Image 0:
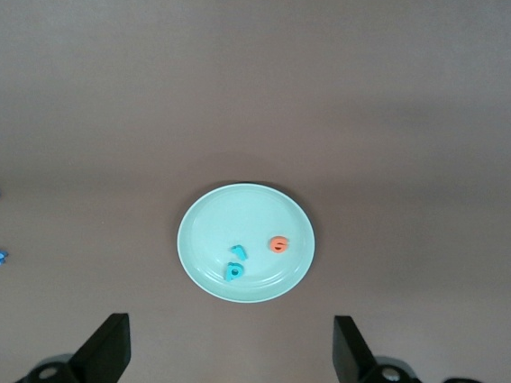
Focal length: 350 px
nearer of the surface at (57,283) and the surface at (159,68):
The surface at (159,68)
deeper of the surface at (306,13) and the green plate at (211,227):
The green plate at (211,227)
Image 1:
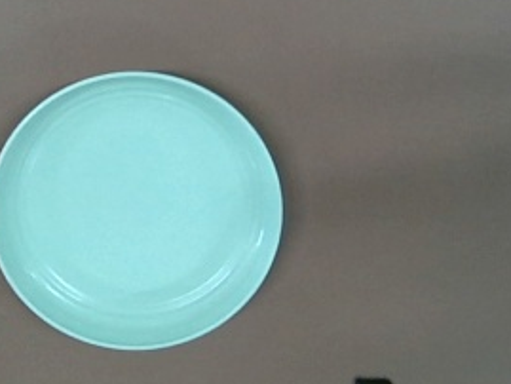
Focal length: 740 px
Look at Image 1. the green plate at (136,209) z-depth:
516mm
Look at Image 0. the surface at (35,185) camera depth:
504mm
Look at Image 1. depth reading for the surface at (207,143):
505mm
